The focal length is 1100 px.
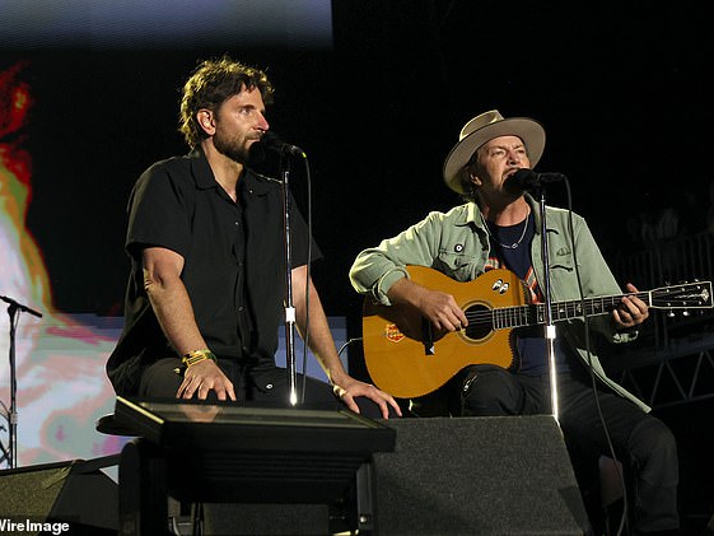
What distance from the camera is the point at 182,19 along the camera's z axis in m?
6.51

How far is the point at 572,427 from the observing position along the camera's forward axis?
4.05 meters

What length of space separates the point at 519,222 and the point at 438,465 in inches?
78.0

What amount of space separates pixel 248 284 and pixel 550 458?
1.41m

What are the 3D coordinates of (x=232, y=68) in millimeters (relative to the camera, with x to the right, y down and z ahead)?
(-460, -737, 4055)

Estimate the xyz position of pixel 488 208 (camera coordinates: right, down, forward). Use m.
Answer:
(0.56, -0.25, 4.66)

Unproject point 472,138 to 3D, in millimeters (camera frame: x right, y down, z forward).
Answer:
(494, -554, 4673)

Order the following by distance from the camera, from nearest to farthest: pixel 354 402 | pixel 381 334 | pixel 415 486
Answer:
pixel 415 486 < pixel 354 402 < pixel 381 334

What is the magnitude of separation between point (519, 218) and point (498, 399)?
96 centimetres

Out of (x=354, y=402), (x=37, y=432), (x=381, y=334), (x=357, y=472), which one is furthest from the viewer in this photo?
(x=37, y=432)

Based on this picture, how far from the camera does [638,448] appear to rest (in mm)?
3774

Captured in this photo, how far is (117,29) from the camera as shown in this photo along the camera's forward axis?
648 cm

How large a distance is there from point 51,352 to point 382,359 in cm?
249

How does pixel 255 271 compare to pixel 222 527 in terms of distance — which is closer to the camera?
pixel 222 527

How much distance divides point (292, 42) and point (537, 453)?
168 inches

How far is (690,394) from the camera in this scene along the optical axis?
5681 mm

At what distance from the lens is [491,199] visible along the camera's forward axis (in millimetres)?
4628

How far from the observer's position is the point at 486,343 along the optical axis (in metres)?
4.37

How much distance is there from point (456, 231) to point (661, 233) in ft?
5.88

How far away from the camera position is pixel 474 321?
4.44 metres

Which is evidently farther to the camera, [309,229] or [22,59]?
[22,59]

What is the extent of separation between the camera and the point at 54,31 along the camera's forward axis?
6407 mm

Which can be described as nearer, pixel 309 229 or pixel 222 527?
pixel 222 527
